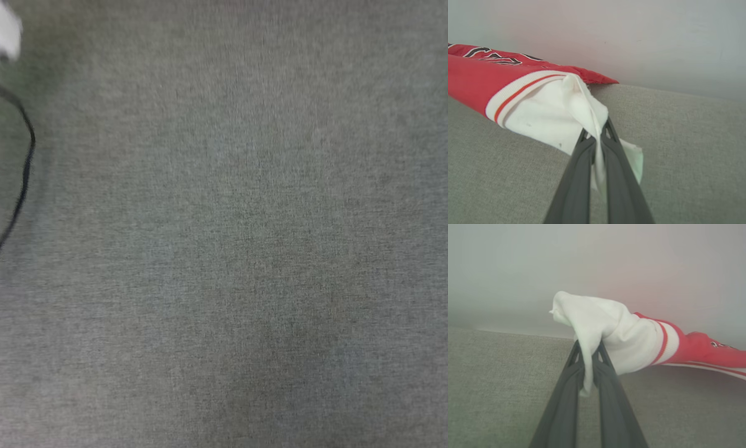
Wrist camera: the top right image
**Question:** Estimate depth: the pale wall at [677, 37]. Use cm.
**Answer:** The pale wall at [677, 37] sits about 28.5 centimetres away.

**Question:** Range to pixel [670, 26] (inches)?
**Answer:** Somewhere near 10.7 inches.

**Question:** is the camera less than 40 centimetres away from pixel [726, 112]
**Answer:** yes

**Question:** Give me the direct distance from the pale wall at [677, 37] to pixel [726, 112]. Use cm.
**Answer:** 16.4 centimetres

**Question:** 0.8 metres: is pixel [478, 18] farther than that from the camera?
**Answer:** no

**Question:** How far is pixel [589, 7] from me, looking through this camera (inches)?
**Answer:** It's roughly 10.6 inches from the lens.

